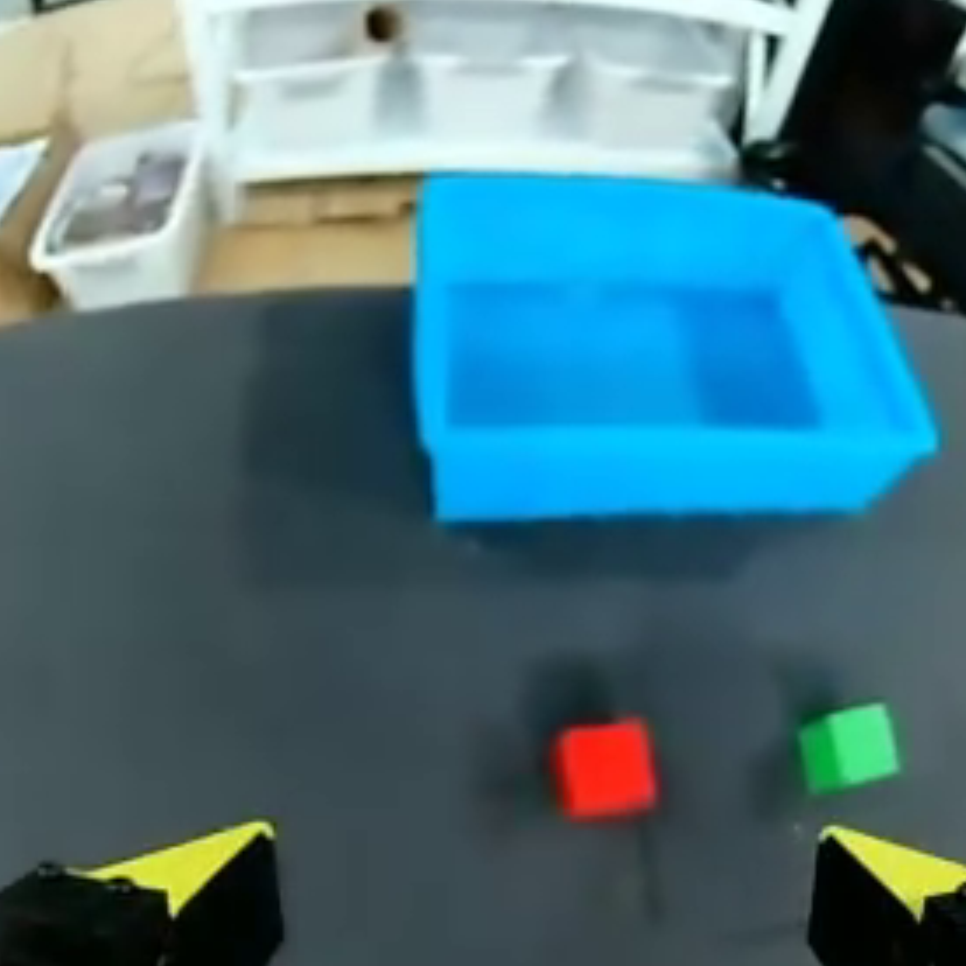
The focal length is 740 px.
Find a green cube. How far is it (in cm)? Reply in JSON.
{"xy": [848, 747], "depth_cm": 28.0}
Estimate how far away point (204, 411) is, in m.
0.335
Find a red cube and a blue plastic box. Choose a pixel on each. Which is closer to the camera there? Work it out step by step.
Red cube: at (610, 771), depth ≈ 26.3 cm
Blue plastic box: at (673, 460), depth ≈ 29.7 cm
Depths: 26.3 < 29.7
Closer to the camera: red cube
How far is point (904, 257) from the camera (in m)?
1.033
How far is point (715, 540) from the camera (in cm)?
34.4
